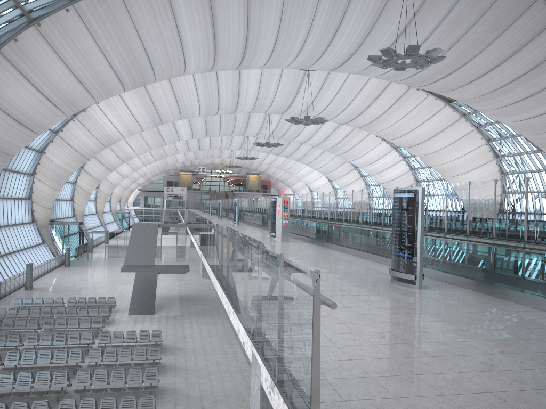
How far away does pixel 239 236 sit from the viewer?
6.27m

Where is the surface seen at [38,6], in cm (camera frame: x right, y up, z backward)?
(-1098, 931, -2216)

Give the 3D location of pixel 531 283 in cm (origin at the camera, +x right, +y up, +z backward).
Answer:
(409, -125, -748)

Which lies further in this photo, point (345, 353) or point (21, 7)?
point (21, 7)

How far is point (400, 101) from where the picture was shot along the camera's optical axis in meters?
48.1

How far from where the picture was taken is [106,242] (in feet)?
169

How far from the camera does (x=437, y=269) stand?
1014 centimetres

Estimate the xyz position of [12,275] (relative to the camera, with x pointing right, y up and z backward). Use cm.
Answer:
(-1915, -523, -3476)

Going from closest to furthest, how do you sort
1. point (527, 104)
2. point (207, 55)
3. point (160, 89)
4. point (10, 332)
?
point (10, 332)
point (207, 55)
point (527, 104)
point (160, 89)

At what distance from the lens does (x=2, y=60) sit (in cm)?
2422

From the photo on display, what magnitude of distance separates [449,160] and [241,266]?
52495 millimetres

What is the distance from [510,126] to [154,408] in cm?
3838

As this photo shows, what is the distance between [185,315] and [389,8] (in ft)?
70.9

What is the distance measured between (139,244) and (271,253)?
86.0 ft

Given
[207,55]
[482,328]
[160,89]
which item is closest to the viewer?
[482,328]

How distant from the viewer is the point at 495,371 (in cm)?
432

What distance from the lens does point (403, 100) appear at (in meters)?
47.9

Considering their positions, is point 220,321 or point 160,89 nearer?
point 220,321

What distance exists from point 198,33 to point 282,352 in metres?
27.0

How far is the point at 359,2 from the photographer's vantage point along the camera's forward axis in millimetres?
27480

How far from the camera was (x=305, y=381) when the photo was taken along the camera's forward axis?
302cm

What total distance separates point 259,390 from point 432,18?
29.3m

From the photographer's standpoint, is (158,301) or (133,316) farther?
(158,301)
